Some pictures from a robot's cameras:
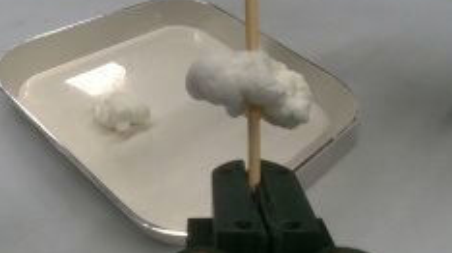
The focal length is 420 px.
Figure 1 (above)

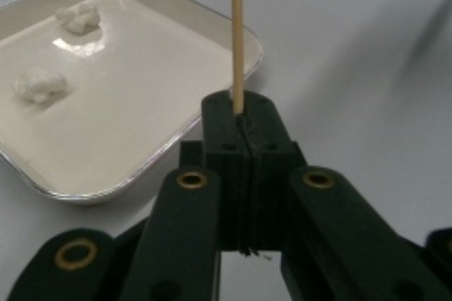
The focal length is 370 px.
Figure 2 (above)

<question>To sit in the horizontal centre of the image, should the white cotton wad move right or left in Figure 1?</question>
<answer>right</answer>
